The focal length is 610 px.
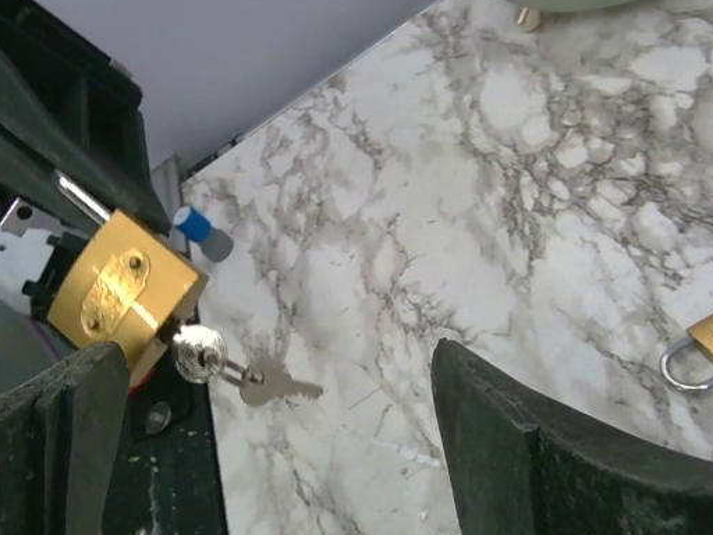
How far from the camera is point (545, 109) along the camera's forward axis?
0.517 m

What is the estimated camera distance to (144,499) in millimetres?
495

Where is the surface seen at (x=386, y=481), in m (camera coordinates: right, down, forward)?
(0.019, 0.144, 0.408)

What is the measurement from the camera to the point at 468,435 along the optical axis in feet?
0.377

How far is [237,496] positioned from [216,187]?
369 millimetres

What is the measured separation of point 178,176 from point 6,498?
0.720m

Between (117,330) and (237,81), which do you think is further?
(237,81)

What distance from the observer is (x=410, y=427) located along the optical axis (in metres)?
0.423

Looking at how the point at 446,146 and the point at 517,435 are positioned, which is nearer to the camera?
the point at 517,435

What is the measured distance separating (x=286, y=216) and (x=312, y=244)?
0.058 m

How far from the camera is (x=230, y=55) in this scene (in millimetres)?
709

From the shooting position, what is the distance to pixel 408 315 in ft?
1.549

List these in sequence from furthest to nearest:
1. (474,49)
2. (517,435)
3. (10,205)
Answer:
(474,49) → (10,205) → (517,435)

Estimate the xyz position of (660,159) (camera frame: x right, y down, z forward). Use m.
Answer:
(0.210, -0.075, 0.441)

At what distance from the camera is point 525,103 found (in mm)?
531

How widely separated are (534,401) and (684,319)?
0.320 metres

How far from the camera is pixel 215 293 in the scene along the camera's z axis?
0.597 m
